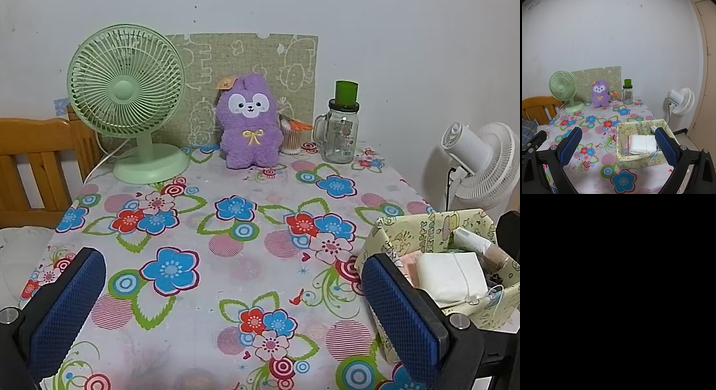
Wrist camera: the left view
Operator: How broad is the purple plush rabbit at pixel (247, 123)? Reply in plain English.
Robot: About 13.1 centimetres, judging by the image.
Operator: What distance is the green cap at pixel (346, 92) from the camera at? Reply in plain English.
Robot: About 64.4 centimetres from the camera.
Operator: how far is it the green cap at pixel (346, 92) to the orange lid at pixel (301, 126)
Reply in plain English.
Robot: roughly 13.4 centimetres
